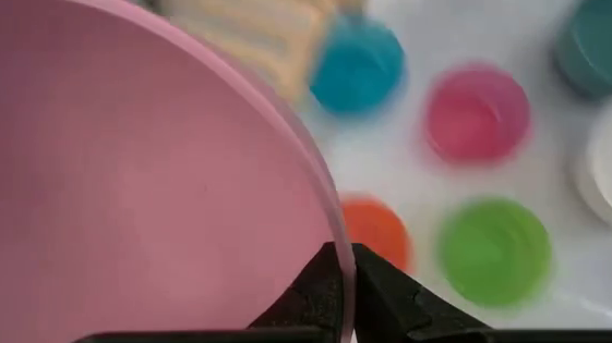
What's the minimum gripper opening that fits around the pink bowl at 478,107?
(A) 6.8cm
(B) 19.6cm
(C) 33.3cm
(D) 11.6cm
(D)
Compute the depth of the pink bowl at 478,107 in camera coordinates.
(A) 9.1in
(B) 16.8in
(B)
